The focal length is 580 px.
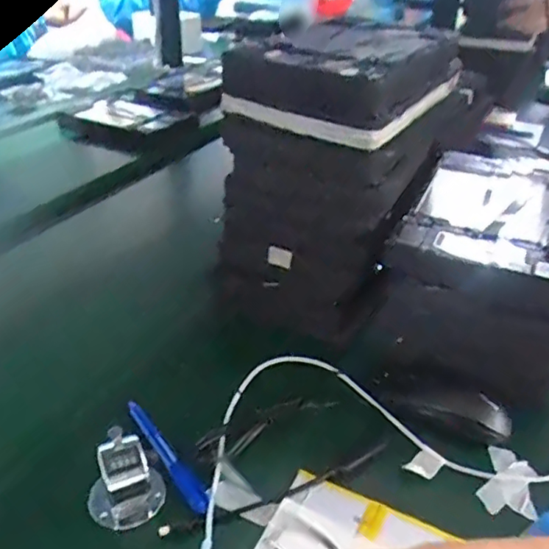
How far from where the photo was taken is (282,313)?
0.594 metres

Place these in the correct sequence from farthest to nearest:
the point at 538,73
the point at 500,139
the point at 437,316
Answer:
the point at 538,73 > the point at 500,139 > the point at 437,316

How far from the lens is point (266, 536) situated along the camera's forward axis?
0.405 metres

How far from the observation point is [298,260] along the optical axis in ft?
1.847

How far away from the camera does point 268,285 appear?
0.590 m

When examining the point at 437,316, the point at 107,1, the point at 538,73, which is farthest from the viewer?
the point at 107,1

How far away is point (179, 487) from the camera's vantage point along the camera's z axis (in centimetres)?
43.1

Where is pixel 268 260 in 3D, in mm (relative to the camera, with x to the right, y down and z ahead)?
(-6, -14, 577)

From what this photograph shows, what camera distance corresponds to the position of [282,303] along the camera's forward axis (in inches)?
23.23

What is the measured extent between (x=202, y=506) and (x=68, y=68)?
4.335ft

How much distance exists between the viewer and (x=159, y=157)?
1.150 meters

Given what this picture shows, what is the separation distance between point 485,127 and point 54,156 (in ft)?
2.784

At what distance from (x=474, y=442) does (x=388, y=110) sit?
0.925 feet

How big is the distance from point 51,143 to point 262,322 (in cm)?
75.9

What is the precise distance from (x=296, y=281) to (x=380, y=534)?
250mm

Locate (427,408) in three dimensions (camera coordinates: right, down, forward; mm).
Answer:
(129, 113, 488)

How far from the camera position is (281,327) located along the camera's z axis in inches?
23.60

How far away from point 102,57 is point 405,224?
4.038ft

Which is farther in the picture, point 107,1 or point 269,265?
point 107,1

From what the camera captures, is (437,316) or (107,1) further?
(107,1)

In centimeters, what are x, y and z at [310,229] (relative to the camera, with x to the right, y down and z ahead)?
(3.3, -4.2, 54.0)

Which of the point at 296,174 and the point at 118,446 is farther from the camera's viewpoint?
the point at 296,174

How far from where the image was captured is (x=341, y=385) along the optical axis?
525 mm
